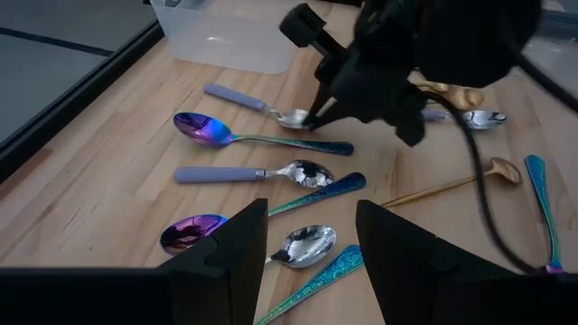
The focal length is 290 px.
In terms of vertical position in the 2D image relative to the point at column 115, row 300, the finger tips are further up.
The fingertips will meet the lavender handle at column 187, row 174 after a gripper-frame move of 11.8 cm to the left, 5.7 cm down and 18.4 cm forward.
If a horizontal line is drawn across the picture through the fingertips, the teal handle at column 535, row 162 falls above it.
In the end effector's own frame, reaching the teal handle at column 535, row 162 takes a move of 27.4 cm to the right, 5.7 cm down and 22.2 cm forward.
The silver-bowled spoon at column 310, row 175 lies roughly 19.8 cm from the fingertips.
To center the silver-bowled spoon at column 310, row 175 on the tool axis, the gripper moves 0.9 cm to the right and 6.0 cm down.
